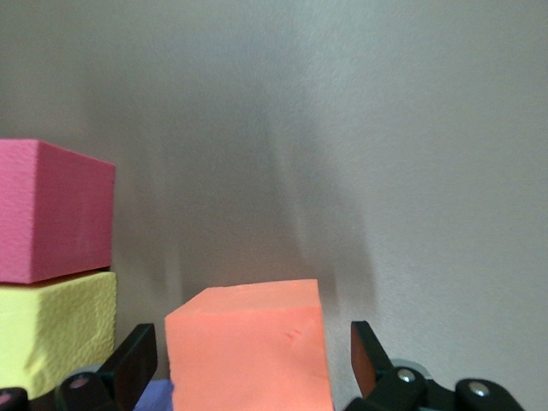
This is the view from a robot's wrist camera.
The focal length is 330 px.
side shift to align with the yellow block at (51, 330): 3.4 inches to the left
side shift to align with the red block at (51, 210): 3.5 inches to the left
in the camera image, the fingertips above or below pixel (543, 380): above
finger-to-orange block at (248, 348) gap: 1.9 inches
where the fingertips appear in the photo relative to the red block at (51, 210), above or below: below
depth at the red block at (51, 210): 5.7 inches
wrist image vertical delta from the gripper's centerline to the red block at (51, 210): 2.4 inches up
